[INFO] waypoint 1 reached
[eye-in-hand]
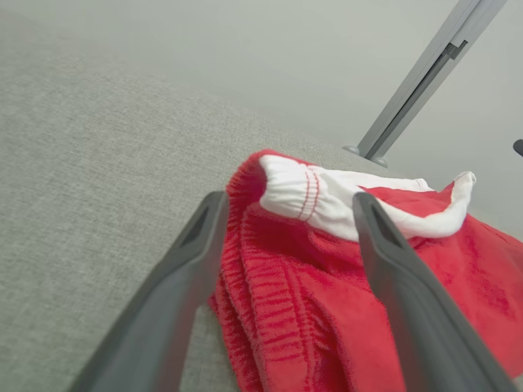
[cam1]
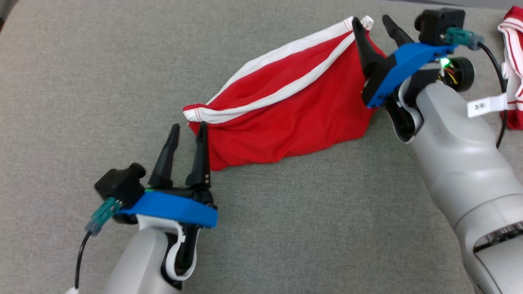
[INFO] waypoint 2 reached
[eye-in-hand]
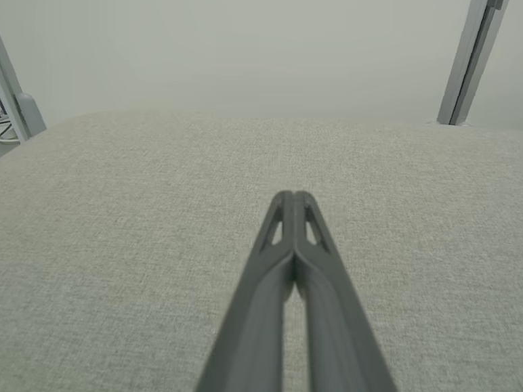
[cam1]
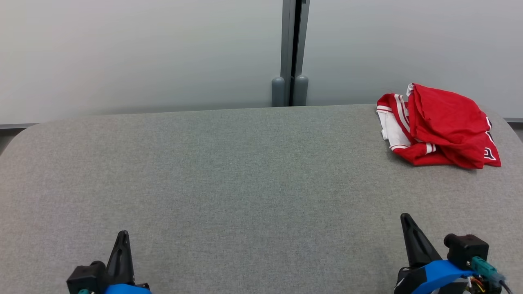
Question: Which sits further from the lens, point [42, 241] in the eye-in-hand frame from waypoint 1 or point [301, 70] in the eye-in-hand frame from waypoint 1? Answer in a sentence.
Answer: In terms of distance to the camera, between point [301, 70] in the eye-in-hand frame from waypoint 1 and point [42, 241] in the eye-in-hand frame from waypoint 1 the larger belongs to point [301, 70] in the eye-in-hand frame from waypoint 1.

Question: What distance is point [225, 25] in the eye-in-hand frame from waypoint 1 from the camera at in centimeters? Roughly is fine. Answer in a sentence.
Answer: Point [225, 25] in the eye-in-hand frame from waypoint 1 appears at a camera distance of 55 cm.

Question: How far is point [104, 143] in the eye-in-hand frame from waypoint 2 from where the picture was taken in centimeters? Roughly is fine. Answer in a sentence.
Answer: The camera depth at point [104, 143] in the eye-in-hand frame from waypoint 2 is 39 cm.

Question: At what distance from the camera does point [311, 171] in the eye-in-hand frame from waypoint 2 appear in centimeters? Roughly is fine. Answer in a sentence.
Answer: Point [311, 171] in the eye-in-hand frame from waypoint 2 lies at roughly 31 cm from the camera.

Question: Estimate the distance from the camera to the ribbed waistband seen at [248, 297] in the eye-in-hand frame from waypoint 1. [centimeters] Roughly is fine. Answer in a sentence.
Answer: The camera is separated from the ribbed waistband seen at [248, 297] in the eye-in-hand frame from waypoint 1 by 13 cm.

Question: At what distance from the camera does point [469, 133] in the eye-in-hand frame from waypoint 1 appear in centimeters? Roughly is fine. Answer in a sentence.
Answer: The distance from the camera to point [469, 133] in the eye-in-hand frame from waypoint 1 is 62 cm.

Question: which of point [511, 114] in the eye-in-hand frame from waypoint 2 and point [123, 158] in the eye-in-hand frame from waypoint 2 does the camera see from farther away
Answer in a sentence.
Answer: Seen from the camera, of point [511, 114] in the eye-in-hand frame from waypoint 2 and point [123, 158] in the eye-in-hand frame from waypoint 2 the further one is point [511, 114] in the eye-in-hand frame from waypoint 2.

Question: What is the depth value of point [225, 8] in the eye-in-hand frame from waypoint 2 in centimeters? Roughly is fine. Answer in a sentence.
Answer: From the look of it, point [225, 8] in the eye-in-hand frame from waypoint 2 is 63 cm from the camera.

